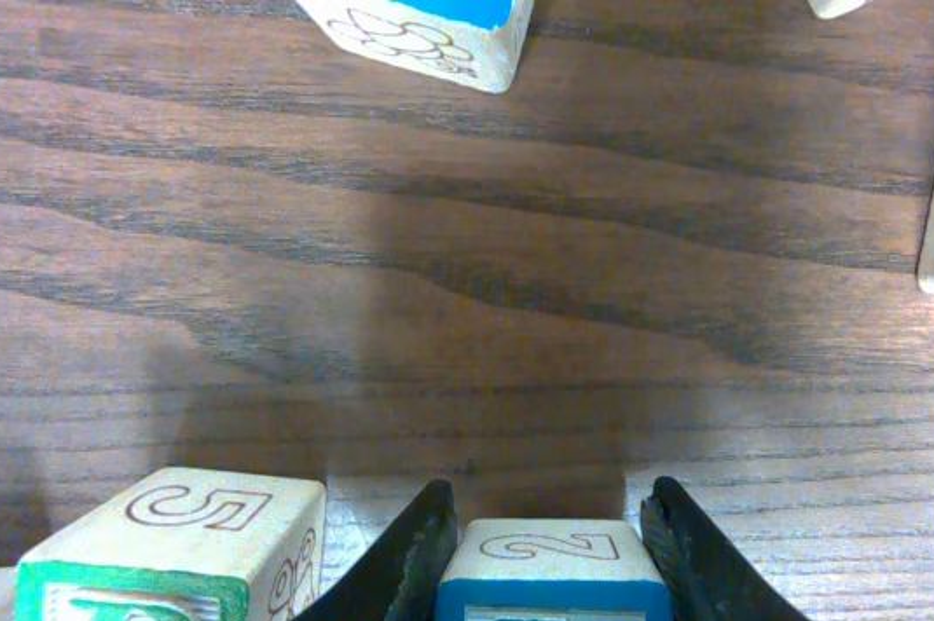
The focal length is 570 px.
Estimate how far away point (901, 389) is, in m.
0.106
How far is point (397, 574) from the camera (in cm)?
6.4
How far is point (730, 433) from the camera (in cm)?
10.6
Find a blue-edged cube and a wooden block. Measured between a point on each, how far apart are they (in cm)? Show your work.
Blue-edged cube: at (454, 40), depth ~ 7.5 cm
Wooden block: at (563, 573), depth ~ 7.3 cm
Gap in the image plane ~ 7.1 cm
Depth gap = 7.5 - 7.3 = 0.2 cm
Distance = sqrt(gap in the image plane**2 + depth gap**2) = sqrt(7.1**2 + 0.2**2) = 7.1 cm
